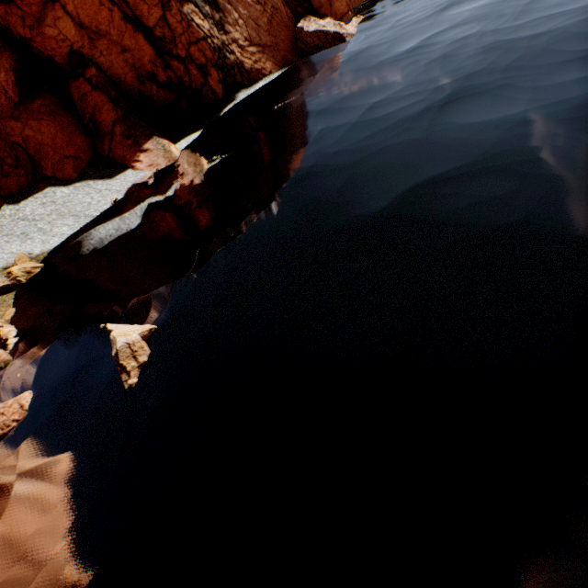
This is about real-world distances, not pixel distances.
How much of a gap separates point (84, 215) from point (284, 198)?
1669cm

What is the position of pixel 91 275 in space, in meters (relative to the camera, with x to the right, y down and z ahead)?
(-10.80, -1.00, 15.67)

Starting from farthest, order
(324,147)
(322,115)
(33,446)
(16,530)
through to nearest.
1. (322,115)
2. (324,147)
3. (33,446)
4. (16,530)

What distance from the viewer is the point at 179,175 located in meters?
21.3

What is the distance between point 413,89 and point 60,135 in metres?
27.1

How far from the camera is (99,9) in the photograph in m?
23.2

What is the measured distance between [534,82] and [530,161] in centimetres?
671

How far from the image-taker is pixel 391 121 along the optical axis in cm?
1572

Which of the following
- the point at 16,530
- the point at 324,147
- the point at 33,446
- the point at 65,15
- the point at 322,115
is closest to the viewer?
the point at 16,530

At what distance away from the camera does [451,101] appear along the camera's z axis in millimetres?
14984

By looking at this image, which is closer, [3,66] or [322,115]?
[322,115]

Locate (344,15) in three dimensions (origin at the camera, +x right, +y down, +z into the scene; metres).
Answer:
(6.49, -35.48, 37.41)

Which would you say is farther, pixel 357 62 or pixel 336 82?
pixel 357 62

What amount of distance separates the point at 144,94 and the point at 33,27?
8125 mm

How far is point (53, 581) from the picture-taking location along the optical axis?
6699 mm

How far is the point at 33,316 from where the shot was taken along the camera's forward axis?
14.9 meters

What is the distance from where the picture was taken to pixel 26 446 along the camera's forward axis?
9.57 m

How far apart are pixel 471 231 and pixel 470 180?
111 inches

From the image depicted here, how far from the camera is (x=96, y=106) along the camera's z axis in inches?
969

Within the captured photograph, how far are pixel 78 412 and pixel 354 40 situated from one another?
37.9m

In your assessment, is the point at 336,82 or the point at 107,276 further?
the point at 336,82

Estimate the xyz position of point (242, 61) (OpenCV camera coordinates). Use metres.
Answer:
(-5.27, -23.65, 29.86)

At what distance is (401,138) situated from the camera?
46.8ft
